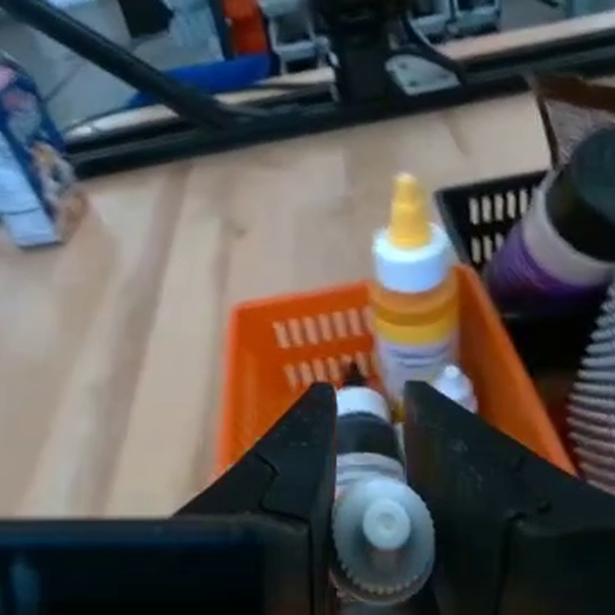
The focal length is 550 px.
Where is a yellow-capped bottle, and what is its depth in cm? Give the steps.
Pixel: (414, 289)
Edge pixels: (371, 290), (458, 290)
Span in the image = 458 - 371 = 87 px
True span ≈ 3.3 cm
Depth = focal length * true span / span in the image = 550 * 3.3 / 87 = 20.9 cm
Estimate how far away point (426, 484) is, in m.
0.086
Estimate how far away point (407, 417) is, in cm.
10.1
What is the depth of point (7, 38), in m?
3.349
